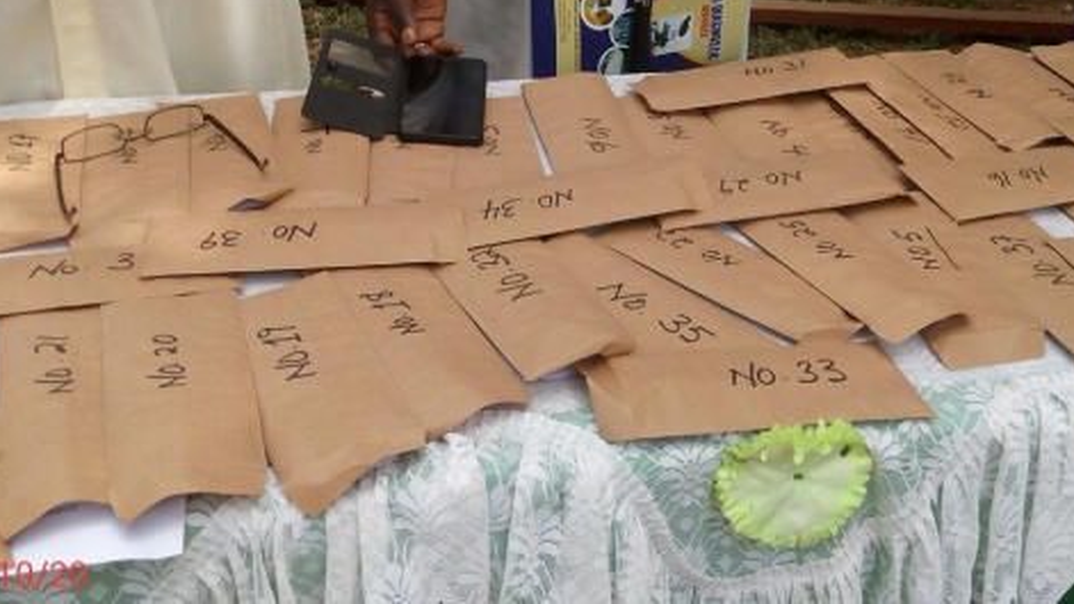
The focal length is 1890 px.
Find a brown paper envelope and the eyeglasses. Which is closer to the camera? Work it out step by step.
Brown paper envelope: pixel (746, 390), depth ≈ 126.1 cm
Eyeglasses: pixel (149, 133), depth ≈ 148.7 cm
Depths: 126.1 < 148.7
Closer to the camera: brown paper envelope
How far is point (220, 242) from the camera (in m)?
1.348
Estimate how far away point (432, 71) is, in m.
1.592
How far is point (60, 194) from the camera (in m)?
1.398
